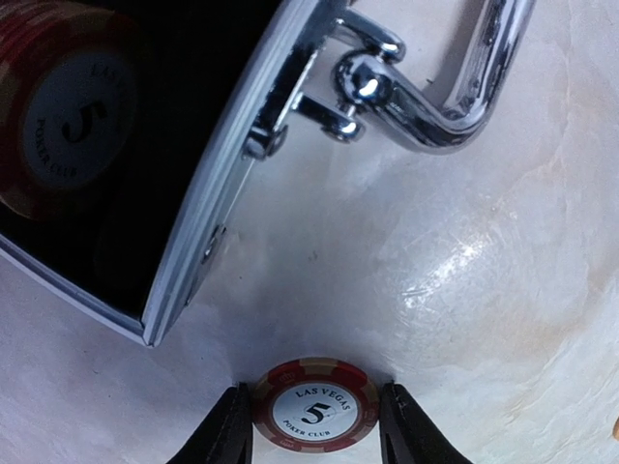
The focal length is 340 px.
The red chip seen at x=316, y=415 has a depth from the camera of 91 millimetres.
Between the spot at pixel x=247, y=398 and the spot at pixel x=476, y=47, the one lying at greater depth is the spot at pixel x=247, y=398.
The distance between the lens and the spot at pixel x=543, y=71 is 70 millimetres.
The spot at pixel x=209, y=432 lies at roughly 67 millimetres from the camera.
